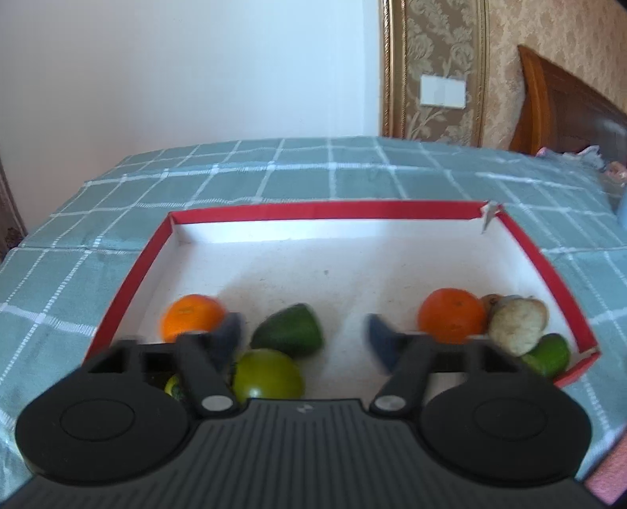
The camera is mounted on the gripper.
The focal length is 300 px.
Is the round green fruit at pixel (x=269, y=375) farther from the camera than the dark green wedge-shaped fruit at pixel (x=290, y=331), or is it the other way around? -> The dark green wedge-shaped fruit
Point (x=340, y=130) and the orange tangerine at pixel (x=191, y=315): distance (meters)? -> Approx. 0.778 meters
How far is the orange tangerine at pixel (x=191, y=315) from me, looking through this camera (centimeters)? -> Approx. 14.8 centimeters
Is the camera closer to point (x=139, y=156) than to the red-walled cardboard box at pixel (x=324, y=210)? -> No
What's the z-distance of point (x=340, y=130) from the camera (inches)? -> Approx. 31.6 inches
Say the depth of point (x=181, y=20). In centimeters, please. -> Approx. 51.5 centimeters
